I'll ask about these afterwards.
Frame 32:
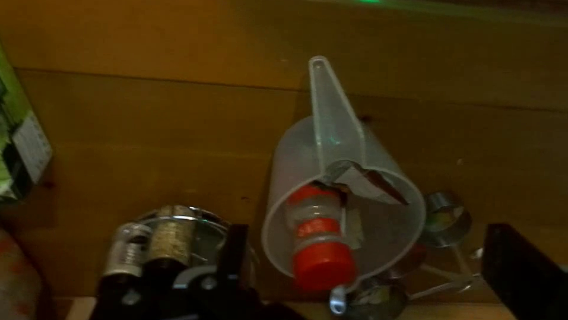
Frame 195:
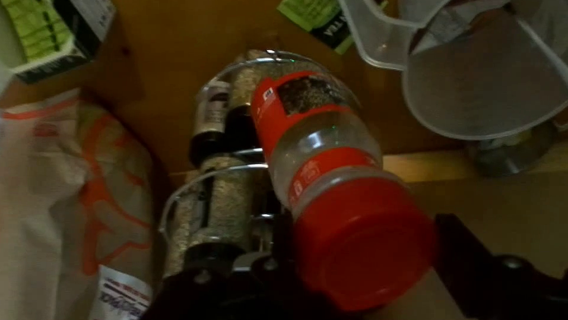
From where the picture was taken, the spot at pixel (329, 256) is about 0.15 m away.
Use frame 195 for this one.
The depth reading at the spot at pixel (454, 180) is 0.53 m.
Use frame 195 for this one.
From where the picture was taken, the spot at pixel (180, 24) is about 0.42 m away.
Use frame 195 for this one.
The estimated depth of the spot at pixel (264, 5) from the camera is 0.40 m.
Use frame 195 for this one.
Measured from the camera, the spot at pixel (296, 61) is 0.42 m away.
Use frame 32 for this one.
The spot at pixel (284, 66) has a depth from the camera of 0.41 m.
